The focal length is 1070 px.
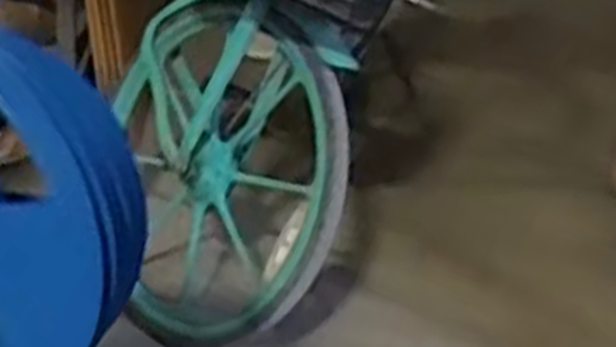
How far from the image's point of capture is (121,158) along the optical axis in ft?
2.49

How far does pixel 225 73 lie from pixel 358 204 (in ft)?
1.82

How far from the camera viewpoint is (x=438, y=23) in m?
2.70

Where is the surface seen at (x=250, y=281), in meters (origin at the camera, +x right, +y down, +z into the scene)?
(-0.100, 0.186, 1.841)

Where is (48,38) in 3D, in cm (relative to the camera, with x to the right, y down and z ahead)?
(-60.9, -31.7, 247.7)

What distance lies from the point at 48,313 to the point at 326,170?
0.73 meters

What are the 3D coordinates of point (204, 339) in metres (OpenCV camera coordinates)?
(-0.164, 0.261, 1.678)

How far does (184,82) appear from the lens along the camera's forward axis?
185.3 centimetres

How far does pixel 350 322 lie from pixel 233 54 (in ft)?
1.58

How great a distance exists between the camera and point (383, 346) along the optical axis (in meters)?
1.82

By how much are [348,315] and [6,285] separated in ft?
3.50

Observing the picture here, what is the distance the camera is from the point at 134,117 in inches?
76.35

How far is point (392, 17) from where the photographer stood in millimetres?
2595

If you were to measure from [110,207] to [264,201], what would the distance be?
1.33 metres

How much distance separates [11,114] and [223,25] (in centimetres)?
107.7

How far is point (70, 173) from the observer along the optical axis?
2.242 feet

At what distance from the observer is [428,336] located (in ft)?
6.18

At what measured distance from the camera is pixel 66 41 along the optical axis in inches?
94.82
